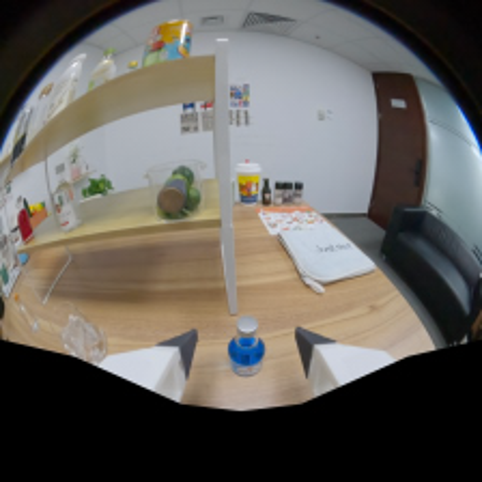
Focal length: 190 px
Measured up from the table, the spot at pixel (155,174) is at 0.211 meters.
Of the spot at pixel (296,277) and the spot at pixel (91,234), the spot at pixel (296,277) is lower.
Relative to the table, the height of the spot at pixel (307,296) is 0.000 meters.
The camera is 0.238 meters above the table.
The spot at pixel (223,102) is 0.274 meters above the table.
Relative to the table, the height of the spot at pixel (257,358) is 0.051 meters.
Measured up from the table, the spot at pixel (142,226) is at 0.159 meters.
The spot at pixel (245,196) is 0.038 meters above the table.
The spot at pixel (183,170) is 0.210 meters above the table.
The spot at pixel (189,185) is 0.194 meters above the table.
